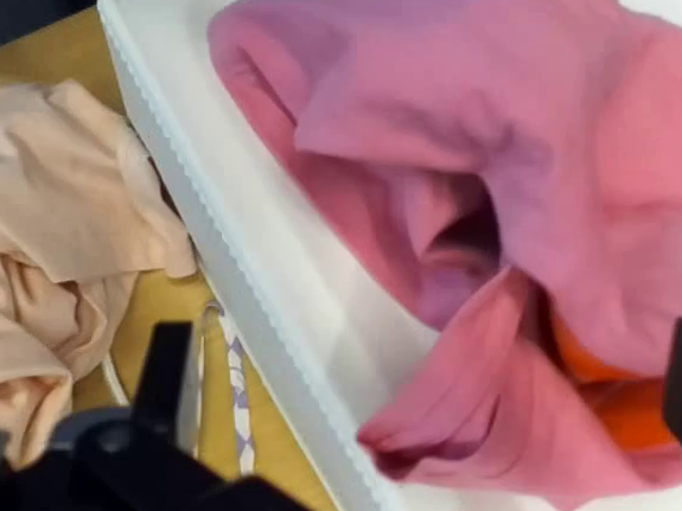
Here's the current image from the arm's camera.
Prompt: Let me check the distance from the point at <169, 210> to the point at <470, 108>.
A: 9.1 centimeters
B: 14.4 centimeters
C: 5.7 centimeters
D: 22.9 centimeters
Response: D

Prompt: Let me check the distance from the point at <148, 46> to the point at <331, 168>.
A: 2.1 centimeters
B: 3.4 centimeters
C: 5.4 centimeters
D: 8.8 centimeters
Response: D

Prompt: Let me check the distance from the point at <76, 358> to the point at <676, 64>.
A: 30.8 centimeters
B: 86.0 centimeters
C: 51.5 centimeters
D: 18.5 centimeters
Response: A

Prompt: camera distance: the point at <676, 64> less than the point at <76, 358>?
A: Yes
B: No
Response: A

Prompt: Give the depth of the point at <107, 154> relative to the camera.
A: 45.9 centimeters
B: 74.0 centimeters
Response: A

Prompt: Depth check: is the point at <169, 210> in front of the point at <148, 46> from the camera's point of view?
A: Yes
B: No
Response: B

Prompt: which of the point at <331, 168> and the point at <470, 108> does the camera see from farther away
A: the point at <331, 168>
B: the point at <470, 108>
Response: A

